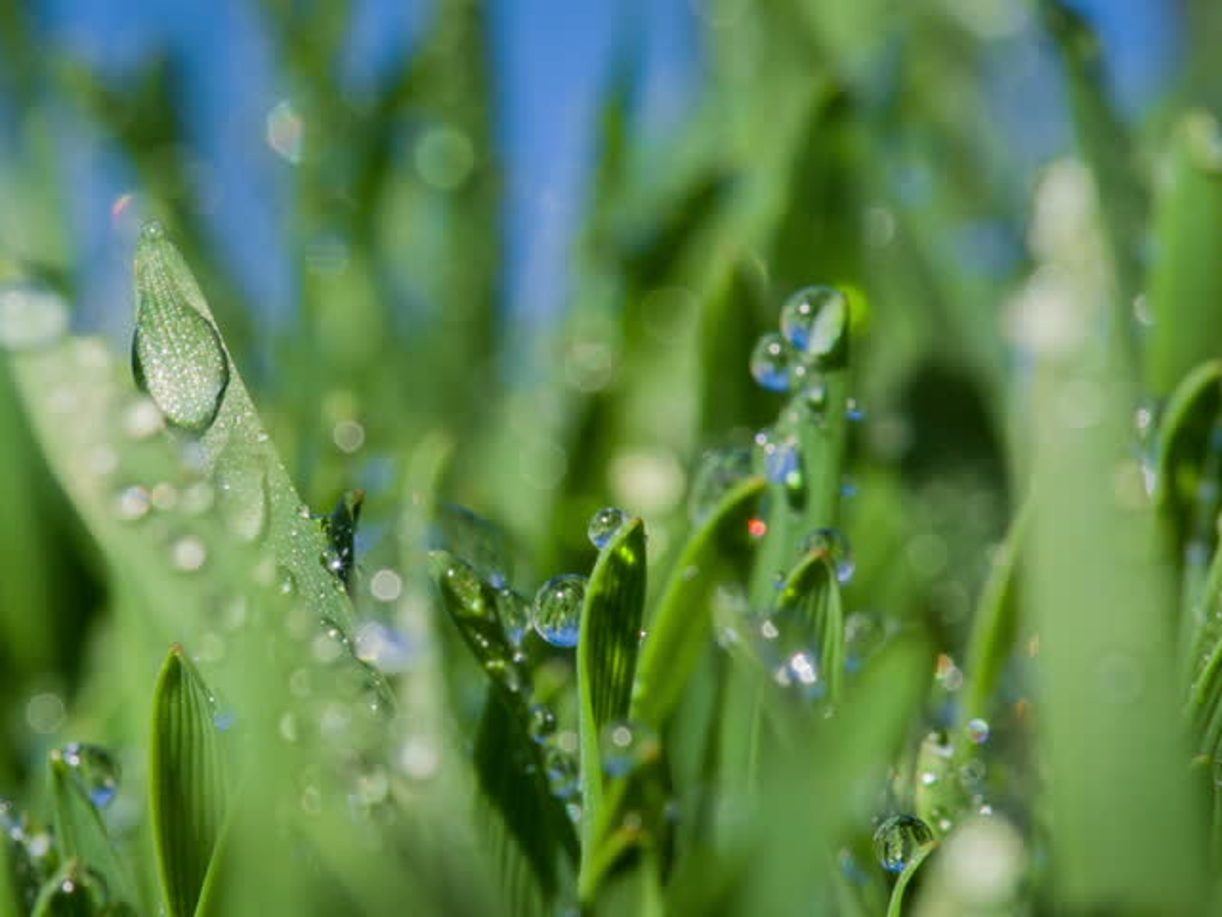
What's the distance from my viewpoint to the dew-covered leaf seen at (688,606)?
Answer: around 2.8 in
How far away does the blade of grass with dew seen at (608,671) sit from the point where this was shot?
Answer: around 2.6 in
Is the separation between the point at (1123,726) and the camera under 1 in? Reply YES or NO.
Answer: NO
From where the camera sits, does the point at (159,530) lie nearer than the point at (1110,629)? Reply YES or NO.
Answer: NO
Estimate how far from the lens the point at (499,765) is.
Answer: around 2.6 in
